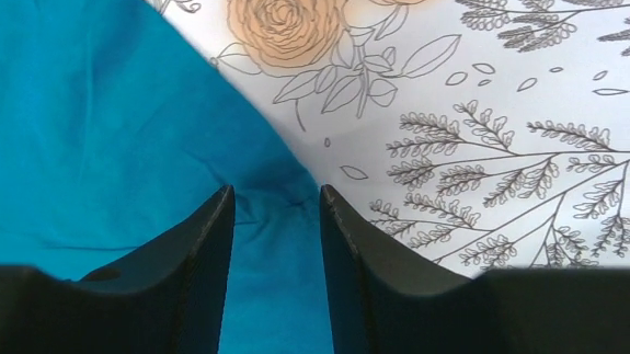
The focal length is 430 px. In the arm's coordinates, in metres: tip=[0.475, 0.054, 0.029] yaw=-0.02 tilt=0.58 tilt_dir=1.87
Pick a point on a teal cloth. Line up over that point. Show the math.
Teal cloth: pixel (83, 128)
Where the gripper would land: (283, 180)
Error right in the picture ≈ -0.079 m
Error up in the picture ≈ 0.016 m
Picture right, in the arm's axes = (cos(yaw), sin(yaw)) = (cos(-0.02), sin(-0.02)) = (1.000, -0.020)
Picture up, in the arm's axes = (-sin(yaw), cos(yaw)) = (0.020, 1.000)
Move = error right * picture right + error up * picture up = -0.079 * (1.000, -0.020) + 0.016 * (0.020, 1.000) = (-0.079, 0.018) m
Goal = tip + move = (0.475, 0.054) + (-0.079, 0.018) = (0.396, 0.072) m
Length of the move = sqrt((-0.079)^2 + 0.018^2) = 0.081 m
Lined up to begin with (within 0.02 m)? 0.081 >= 0.02, so no
